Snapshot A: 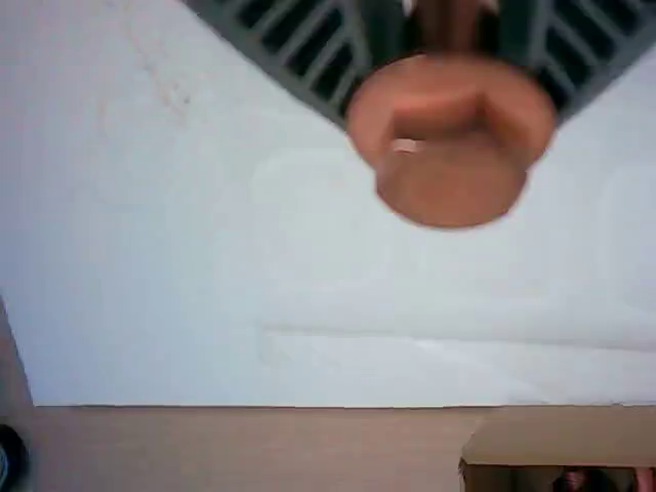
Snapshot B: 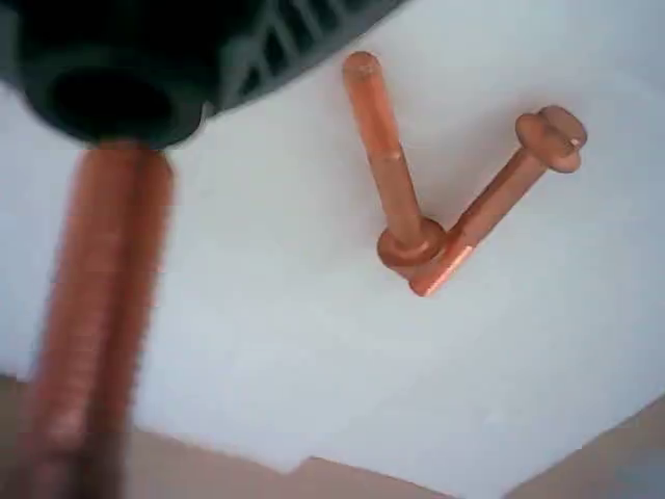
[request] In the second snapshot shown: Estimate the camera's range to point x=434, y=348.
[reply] 21.9 cm
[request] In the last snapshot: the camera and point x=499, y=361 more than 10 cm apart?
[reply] yes
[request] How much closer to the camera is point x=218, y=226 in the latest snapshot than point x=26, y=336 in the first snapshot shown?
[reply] 8.6 cm
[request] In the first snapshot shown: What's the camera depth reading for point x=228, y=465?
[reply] 24.5 cm
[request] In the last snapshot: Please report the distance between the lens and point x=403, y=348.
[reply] 21.6 cm
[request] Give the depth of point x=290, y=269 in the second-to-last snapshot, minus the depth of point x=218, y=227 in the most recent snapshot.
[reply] 8.0 cm
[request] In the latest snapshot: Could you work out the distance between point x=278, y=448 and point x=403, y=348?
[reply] 7.5 cm
